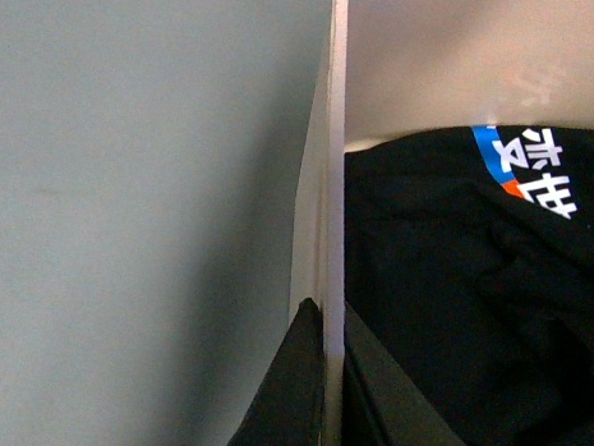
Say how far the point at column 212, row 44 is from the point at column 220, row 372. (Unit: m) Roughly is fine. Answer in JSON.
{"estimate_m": 0.21}
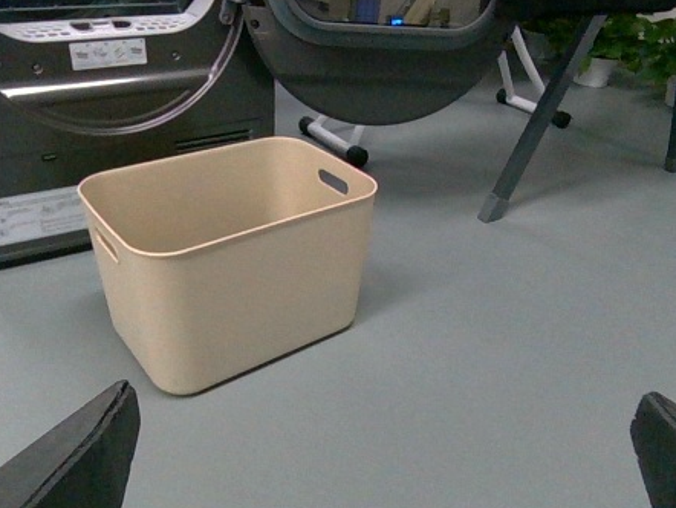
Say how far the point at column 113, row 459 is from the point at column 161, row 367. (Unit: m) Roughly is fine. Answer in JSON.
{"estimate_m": 0.77}
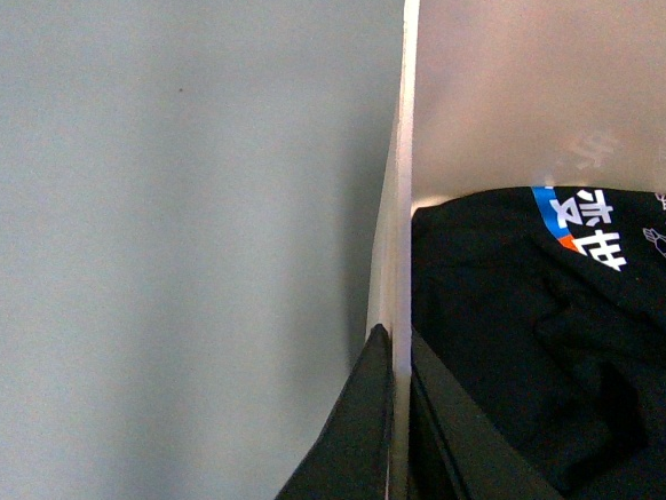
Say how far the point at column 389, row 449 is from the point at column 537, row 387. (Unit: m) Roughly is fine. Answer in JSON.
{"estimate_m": 0.22}
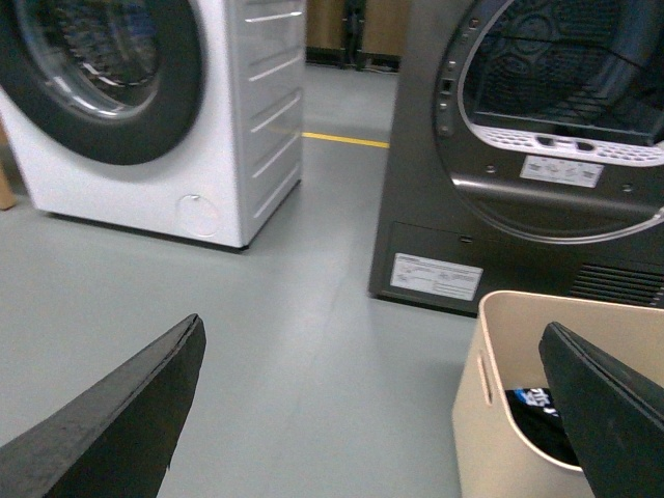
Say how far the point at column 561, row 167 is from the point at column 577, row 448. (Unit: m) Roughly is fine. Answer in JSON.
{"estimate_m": 0.72}
